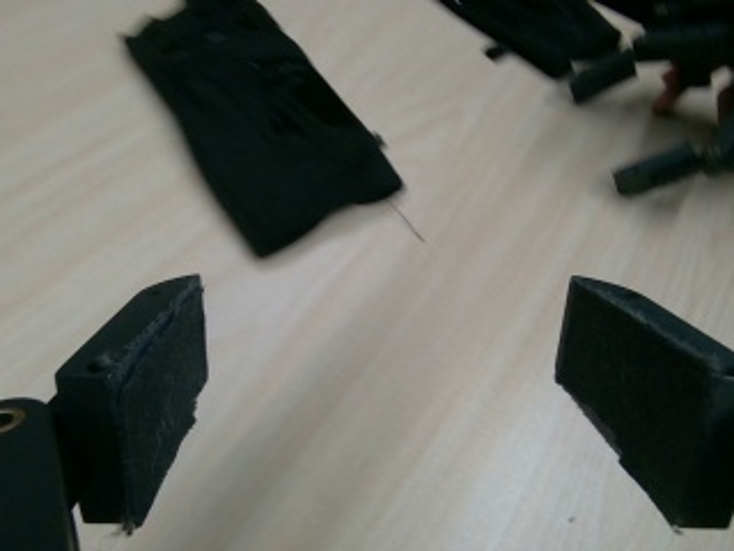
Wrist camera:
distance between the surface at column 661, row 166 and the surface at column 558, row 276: 0.091 m
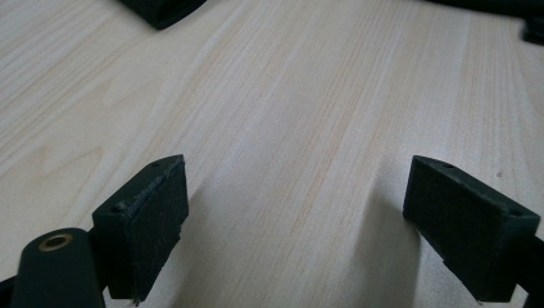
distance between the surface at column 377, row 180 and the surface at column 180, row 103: 0.093 m
